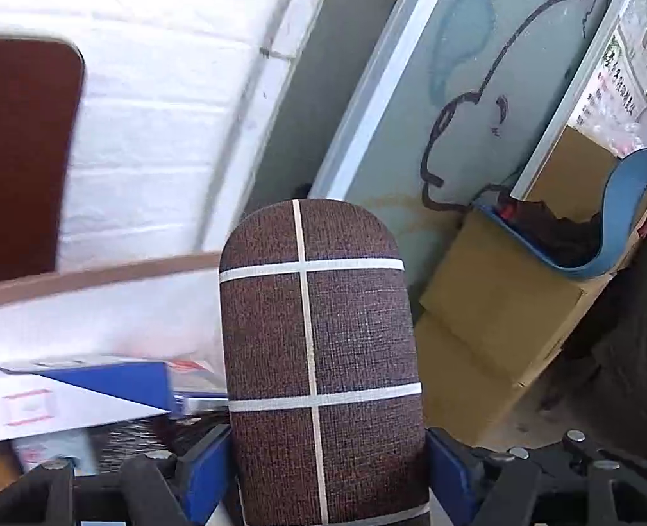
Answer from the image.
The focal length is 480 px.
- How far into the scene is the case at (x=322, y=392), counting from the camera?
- 12.1cm
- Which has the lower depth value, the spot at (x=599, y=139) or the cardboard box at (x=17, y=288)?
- the cardboard box at (x=17, y=288)
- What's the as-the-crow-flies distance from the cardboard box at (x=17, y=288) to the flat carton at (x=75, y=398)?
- 7.4cm
